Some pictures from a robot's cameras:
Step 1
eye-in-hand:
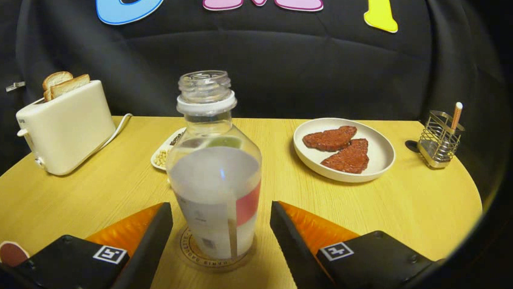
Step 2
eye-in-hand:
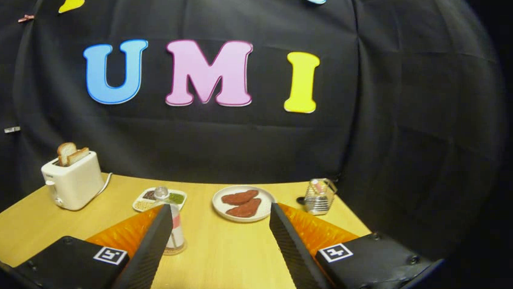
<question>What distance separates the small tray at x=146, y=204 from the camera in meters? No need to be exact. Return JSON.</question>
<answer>{"answer_m": 0.52}</answer>
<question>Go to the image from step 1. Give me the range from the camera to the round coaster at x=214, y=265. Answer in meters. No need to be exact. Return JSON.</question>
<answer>{"answer_m": 0.16}</answer>
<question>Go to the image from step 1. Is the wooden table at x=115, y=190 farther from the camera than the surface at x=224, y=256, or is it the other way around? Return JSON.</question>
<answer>{"answer": "wooden table at x=115, y=190"}</answer>
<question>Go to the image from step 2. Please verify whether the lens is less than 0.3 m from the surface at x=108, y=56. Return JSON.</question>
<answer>{"answer": false}</answer>
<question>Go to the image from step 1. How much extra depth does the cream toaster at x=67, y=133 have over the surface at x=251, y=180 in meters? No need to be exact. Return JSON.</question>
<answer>{"answer_m": 0.14}</answer>
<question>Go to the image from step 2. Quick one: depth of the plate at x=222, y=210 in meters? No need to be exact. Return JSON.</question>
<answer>{"answer_m": 0.57}</answer>
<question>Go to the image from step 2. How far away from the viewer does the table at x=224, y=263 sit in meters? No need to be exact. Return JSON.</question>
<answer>{"answer_m": 0.37}</answer>
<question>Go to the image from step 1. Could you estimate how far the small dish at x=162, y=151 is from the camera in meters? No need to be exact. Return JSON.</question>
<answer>{"answer_m": 0.34}</answer>
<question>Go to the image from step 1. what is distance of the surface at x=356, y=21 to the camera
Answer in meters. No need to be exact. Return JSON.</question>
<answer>{"answer_m": 0.44}</answer>
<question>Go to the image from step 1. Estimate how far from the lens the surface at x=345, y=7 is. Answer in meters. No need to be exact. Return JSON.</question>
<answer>{"answer_m": 0.42}</answer>
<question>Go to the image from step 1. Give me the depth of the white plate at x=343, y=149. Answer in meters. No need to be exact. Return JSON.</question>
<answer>{"answer_m": 0.35}</answer>
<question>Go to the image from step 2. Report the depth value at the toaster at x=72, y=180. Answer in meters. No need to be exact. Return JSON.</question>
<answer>{"answer_m": 0.39}</answer>
